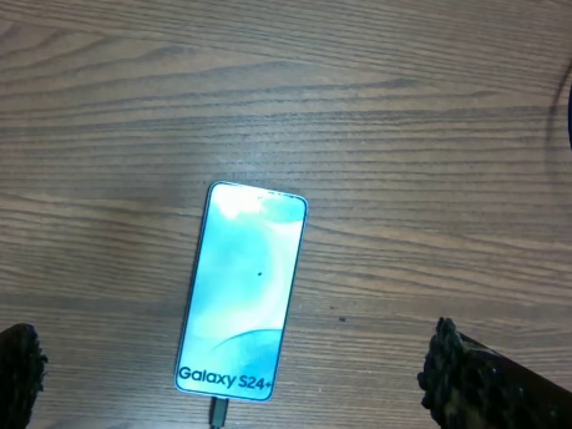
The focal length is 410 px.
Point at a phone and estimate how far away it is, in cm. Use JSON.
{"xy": [254, 217], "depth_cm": 30.1}
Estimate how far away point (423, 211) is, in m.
0.326
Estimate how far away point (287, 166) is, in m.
0.311
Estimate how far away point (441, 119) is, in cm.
32.6
